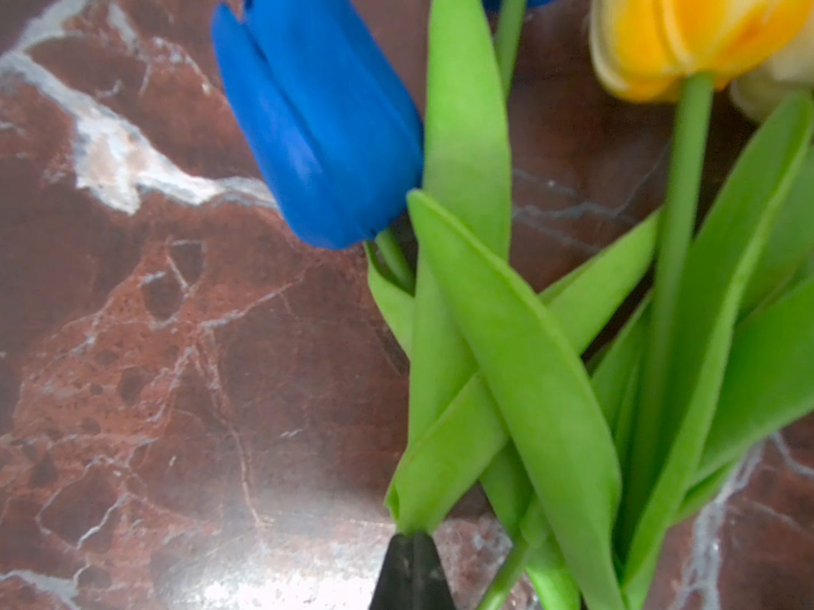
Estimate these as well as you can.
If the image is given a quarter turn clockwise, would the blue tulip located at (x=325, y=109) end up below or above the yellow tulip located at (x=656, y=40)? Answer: Above.
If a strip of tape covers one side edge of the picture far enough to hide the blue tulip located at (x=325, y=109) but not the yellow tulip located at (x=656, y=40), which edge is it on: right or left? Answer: Left.
